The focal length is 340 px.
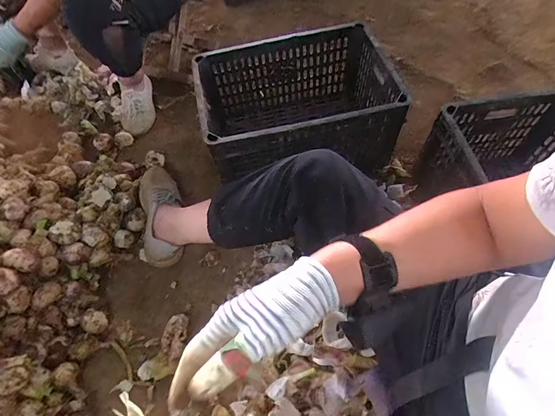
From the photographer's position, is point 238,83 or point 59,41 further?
point 59,41

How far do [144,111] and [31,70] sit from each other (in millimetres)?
420

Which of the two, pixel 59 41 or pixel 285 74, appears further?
pixel 59 41

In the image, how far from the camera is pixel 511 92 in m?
0.870

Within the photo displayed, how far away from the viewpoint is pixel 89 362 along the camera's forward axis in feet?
2.179

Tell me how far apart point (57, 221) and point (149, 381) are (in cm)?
35.8

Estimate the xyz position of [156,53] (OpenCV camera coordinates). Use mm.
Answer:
(-364, -464, 1010)

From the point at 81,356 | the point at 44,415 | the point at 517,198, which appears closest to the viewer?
the point at 517,198

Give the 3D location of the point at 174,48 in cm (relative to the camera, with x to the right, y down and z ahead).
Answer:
(-30.6, -47.3, 99.8)

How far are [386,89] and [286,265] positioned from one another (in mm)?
427

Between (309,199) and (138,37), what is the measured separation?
0.493 meters

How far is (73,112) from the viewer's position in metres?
0.964

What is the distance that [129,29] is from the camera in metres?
0.655

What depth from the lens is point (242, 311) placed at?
281 mm

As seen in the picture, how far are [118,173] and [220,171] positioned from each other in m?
0.301

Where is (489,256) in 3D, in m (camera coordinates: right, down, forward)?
(0.215, 0.049, 0.342)

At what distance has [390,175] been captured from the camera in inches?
31.15

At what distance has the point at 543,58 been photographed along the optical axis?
0.856m

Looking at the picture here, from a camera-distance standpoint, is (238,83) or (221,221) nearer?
(221,221)

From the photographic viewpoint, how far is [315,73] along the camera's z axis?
0.822 meters

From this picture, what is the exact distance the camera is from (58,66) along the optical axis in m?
1.034

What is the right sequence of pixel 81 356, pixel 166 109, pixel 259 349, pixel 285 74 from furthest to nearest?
1. pixel 166 109
2. pixel 285 74
3. pixel 81 356
4. pixel 259 349

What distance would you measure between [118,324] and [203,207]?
30.2 centimetres
